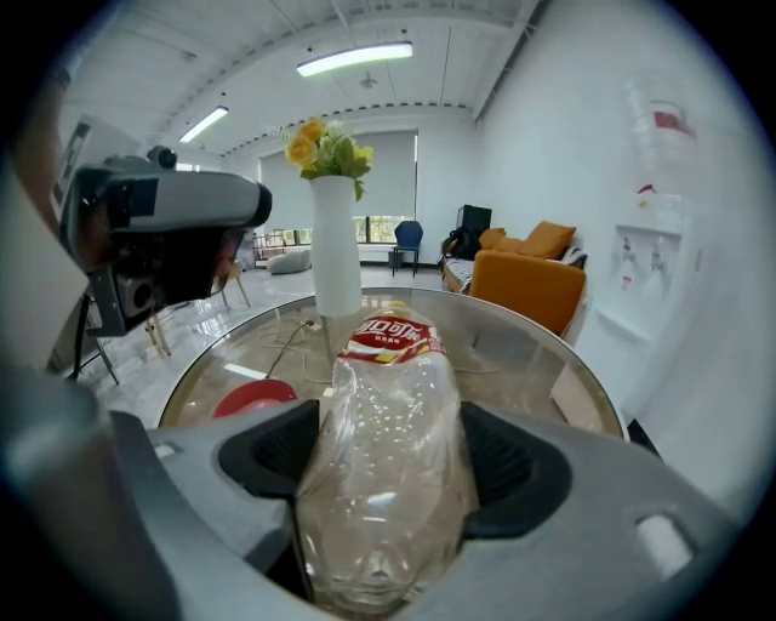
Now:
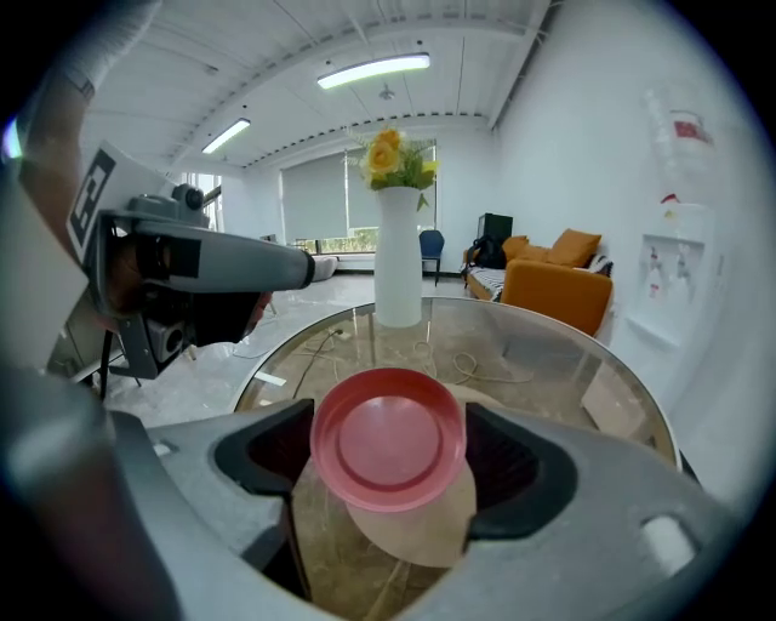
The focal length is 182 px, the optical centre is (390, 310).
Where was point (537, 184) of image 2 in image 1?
[516, 177]
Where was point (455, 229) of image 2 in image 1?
[434, 221]
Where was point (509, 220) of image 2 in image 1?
[488, 212]
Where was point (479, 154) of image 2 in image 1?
[461, 146]
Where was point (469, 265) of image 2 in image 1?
[445, 256]
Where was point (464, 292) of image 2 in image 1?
[441, 283]
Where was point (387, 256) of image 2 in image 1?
[322, 244]
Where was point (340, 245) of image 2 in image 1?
hidden
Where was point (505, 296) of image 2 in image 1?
[473, 287]
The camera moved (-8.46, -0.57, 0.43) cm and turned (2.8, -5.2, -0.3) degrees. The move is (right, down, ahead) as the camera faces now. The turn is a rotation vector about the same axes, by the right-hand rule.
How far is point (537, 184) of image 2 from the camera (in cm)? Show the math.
In image 1: (516, 177)
Lens distortion: too large to triangulate
Depth ~ 140.5 cm
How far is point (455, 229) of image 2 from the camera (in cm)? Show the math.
In image 1: (434, 221)
Lens distortion: small
Without the rotation = (434, 221) rotated by (-2.8, 5.2, 0.3) degrees = (451, 230)
Disparity in x = 451 - 455 = -4 px, too small to triangulate
Depth ~ 301.4 cm
